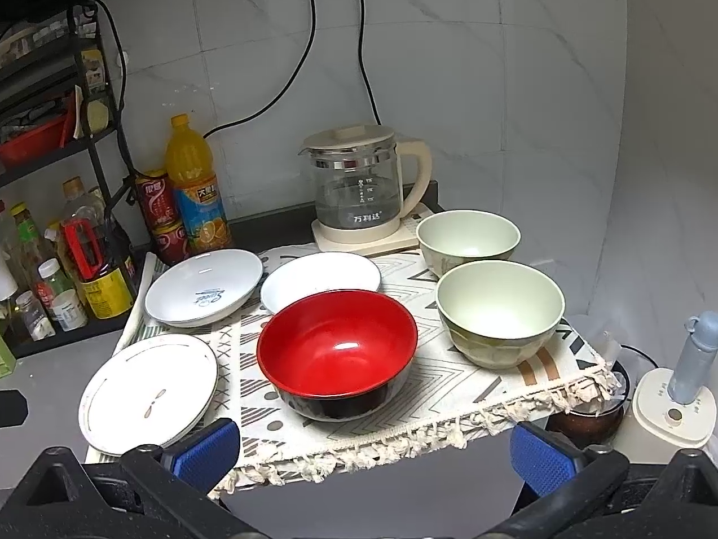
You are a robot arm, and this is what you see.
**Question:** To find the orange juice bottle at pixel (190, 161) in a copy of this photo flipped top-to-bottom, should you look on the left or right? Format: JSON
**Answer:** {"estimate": "left"}

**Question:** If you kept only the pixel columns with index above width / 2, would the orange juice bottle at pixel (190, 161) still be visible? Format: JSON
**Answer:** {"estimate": "no"}

